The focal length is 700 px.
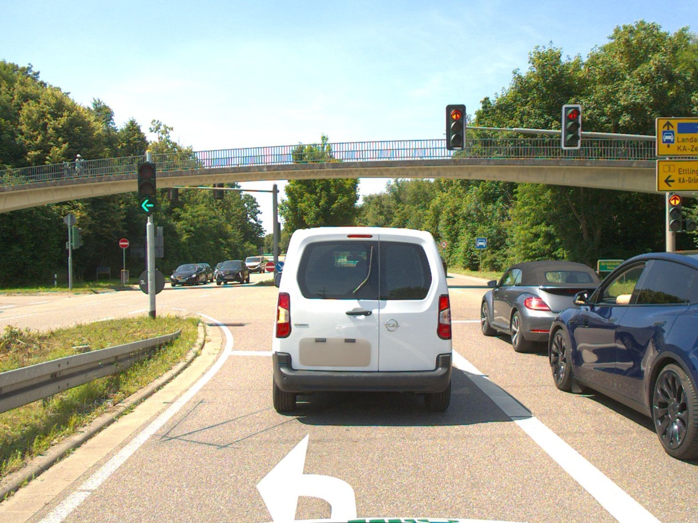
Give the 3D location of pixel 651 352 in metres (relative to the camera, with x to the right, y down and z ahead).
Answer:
(2.69, 0.78, 6.21)

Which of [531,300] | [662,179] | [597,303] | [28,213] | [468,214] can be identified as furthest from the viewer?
[468,214]

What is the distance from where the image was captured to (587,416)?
6.89m

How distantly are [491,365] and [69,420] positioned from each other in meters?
6.01

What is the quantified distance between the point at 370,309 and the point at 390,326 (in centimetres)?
24

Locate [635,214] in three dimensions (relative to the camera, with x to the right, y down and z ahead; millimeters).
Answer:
(19809, -3099, 48229)

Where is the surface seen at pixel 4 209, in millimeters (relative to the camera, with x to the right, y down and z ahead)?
(-21464, -3103, 44433)

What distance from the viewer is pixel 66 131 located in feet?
196

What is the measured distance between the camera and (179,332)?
13.9 metres

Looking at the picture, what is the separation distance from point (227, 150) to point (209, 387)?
31.9 metres

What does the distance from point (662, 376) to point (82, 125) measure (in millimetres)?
60513

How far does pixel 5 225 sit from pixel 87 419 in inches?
1927

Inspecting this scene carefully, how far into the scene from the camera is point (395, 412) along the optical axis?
6.87 m

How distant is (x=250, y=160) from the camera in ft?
128

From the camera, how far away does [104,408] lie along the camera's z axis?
23.1 feet

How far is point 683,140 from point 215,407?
66.5 feet

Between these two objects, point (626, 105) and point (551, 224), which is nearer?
point (626, 105)

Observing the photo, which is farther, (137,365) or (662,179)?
(662,179)

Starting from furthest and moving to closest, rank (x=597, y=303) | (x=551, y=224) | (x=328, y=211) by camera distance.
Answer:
(x=328, y=211), (x=551, y=224), (x=597, y=303)

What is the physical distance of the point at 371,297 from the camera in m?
6.64

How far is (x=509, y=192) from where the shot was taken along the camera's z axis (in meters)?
57.5

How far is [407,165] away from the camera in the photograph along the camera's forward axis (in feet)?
119
